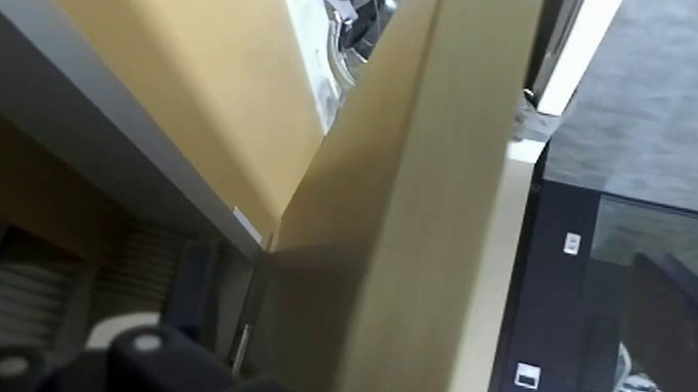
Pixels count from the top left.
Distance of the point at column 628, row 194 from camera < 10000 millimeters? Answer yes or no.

yes

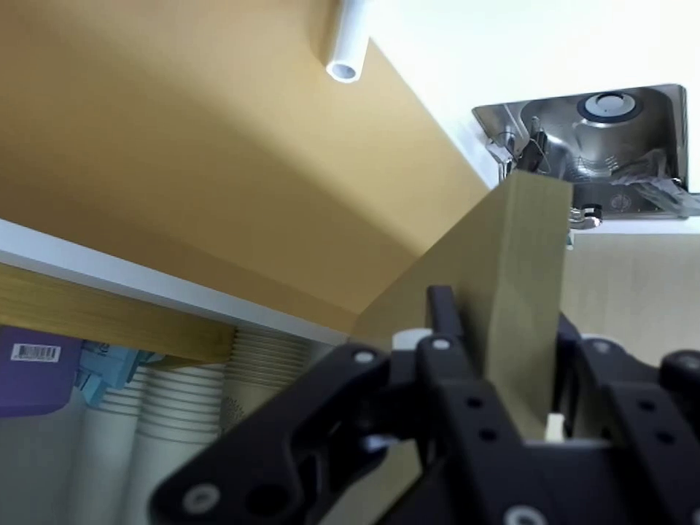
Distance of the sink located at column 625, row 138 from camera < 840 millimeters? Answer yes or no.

no

